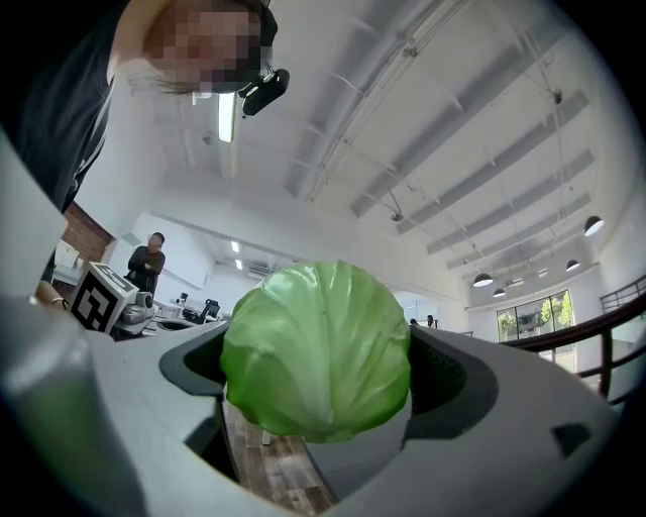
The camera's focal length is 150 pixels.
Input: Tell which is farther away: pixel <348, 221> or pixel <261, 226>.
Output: Pixel <348, 221> is further away.
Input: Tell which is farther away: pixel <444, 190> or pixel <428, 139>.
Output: Pixel <444, 190> is further away.
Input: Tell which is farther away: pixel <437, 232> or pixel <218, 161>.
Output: Pixel <437, 232> is further away.
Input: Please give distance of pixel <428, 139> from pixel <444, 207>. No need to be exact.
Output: 1.7 m
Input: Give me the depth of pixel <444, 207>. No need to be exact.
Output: I'd say 2.7 m.
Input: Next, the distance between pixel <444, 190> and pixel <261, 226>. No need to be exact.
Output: Best guess: 3.7 m.
